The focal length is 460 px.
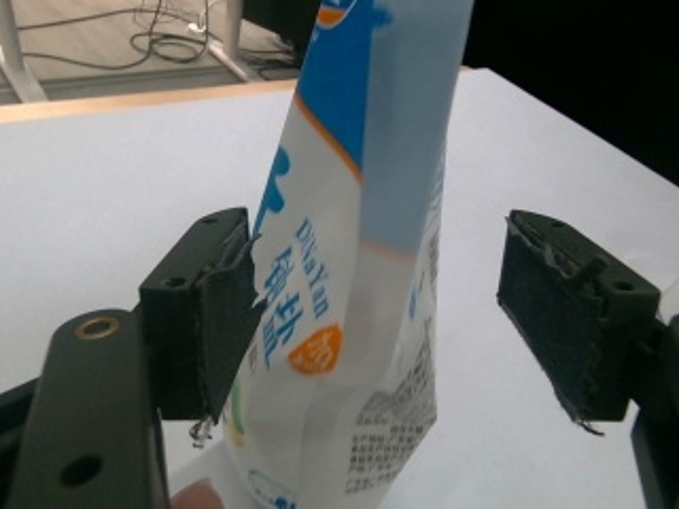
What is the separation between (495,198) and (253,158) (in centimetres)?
19.6

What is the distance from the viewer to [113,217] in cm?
25.0

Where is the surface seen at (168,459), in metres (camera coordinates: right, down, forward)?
(-0.063, 0.076, 0.170)

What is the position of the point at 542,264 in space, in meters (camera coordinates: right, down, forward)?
(0.041, 0.002, 0.093)

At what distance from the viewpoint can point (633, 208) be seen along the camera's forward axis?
0.43 m

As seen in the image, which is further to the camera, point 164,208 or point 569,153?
point 569,153

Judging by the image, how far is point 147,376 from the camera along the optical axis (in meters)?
0.06

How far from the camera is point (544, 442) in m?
0.22

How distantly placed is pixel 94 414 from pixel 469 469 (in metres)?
0.18

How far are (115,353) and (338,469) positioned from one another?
0.239 ft

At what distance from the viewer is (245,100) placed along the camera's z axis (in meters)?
0.38

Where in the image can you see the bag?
(366, 160)

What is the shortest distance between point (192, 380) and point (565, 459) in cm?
20.8

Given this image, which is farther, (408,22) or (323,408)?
(323,408)

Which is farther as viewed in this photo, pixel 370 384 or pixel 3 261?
pixel 3 261

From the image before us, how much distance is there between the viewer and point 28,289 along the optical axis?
205 mm

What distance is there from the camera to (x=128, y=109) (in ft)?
1.08

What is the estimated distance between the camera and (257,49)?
2.04 meters
